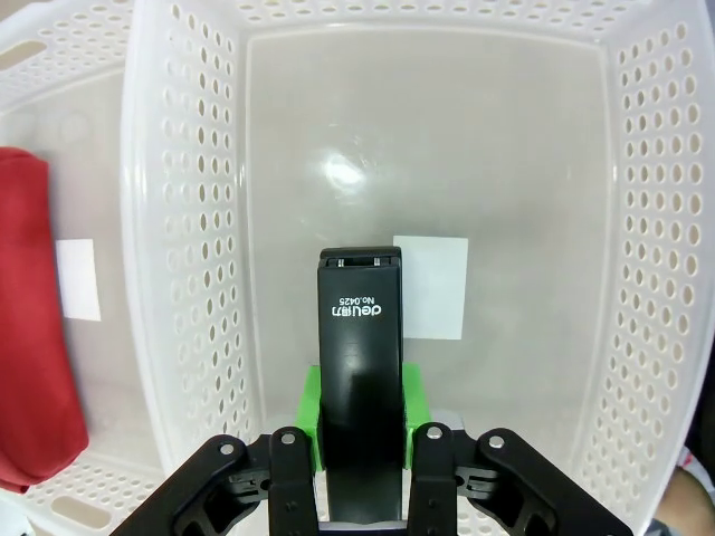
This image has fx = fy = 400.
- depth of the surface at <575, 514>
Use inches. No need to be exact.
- Somewhere near 3 inches.
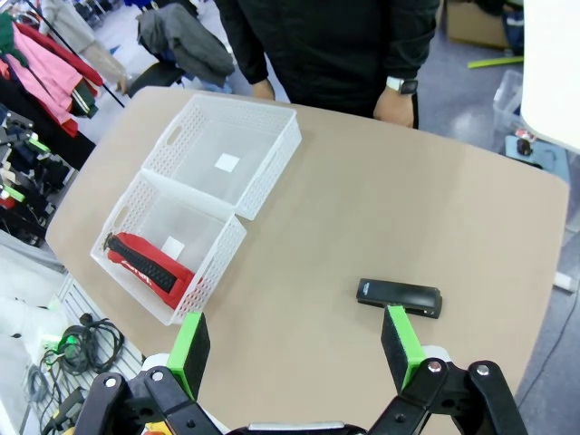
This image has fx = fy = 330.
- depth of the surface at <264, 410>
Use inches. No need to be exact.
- Somewhere near 17 inches.
